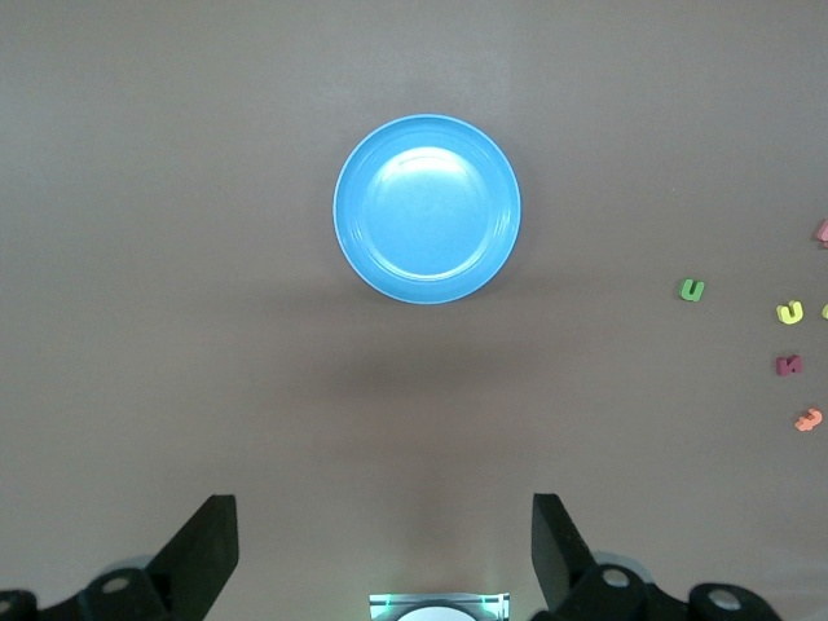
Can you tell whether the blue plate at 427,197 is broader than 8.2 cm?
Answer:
Yes.
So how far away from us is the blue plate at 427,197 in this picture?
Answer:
The depth is 21.2 in.
